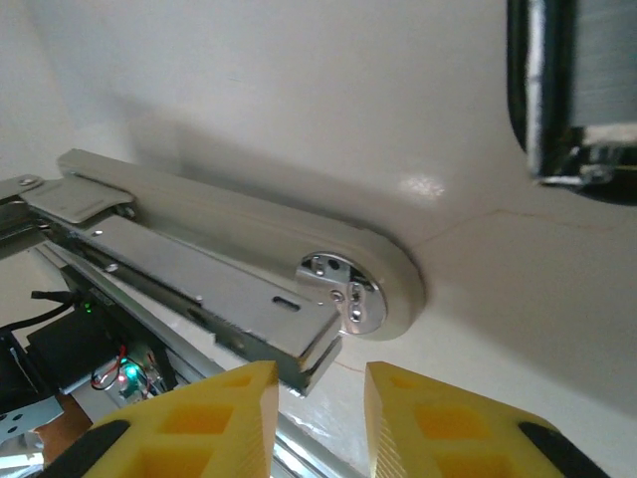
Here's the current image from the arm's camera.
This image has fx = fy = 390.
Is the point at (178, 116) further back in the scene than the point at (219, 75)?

yes

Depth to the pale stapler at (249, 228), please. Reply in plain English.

The picture puts the pale stapler at (249, 228) at a depth of 0.112 m.

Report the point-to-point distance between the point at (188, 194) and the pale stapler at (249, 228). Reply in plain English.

The Euclidean distance from the point at (188, 194) to the pale stapler at (249, 228) measures 0.026 m.

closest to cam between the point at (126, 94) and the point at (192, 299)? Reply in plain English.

Between the point at (126, 94) and the point at (192, 299), the one more in the foreground is the point at (192, 299).

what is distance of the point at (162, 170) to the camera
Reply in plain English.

Measured from the camera, the point at (162, 170) is 0.171 m away.

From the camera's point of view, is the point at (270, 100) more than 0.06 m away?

yes

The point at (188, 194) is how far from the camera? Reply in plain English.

The point at (188, 194) is at a depth of 0.123 m.

